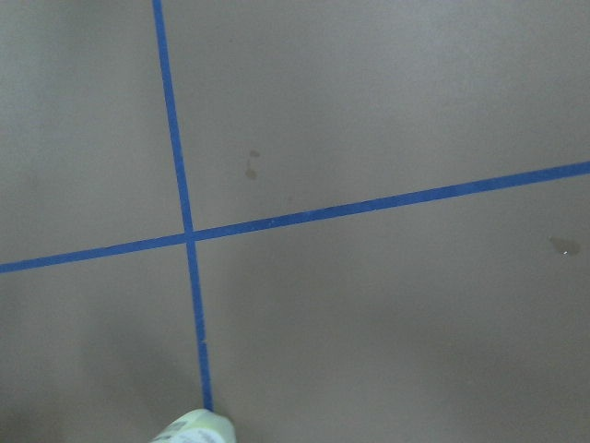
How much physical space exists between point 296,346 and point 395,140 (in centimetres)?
21.2

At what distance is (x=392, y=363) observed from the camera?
0.381m

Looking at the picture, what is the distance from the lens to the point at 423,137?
0.382 metres

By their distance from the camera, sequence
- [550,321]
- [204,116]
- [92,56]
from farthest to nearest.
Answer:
[92,56] → [204,116] → [550,321]

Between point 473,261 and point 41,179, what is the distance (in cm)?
45.7

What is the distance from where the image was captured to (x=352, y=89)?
398 mm

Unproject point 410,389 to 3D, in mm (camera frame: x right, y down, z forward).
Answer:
(102, 150, 377)

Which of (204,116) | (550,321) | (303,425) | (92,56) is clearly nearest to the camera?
(550,321)

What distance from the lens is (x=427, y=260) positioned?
37.8 cm

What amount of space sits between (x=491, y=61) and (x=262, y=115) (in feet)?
0.697

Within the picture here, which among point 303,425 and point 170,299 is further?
point 170,299

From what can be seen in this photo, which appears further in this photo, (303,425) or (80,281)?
(80,281)

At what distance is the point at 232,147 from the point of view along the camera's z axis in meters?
0.423

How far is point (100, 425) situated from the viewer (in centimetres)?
44.5

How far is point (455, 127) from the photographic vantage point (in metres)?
0.376

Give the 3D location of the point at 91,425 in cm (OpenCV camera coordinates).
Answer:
(-21.5, 21.6, 44.7)

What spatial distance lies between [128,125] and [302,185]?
0.658 feet

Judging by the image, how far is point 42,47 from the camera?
18.81 inches

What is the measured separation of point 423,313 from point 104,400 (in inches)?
13.31

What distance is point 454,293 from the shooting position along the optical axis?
37.1cm

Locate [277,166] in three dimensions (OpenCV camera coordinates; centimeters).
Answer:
(-1.8, -5.2, 41.2)

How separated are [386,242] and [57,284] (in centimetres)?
35.5

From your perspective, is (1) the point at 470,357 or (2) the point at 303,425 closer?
(1) the point at 470,357
